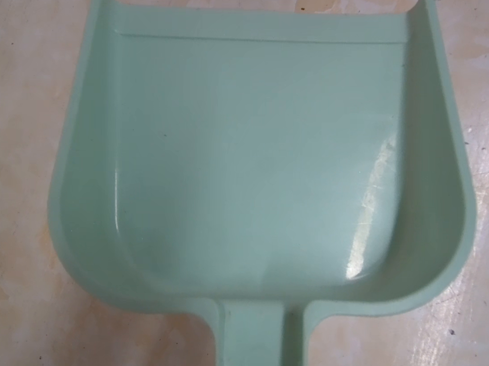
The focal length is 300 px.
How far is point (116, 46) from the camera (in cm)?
13.3
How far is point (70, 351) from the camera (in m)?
0.198
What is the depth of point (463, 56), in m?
0.175
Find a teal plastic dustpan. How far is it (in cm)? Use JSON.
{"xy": [260, 199], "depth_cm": 12.6}
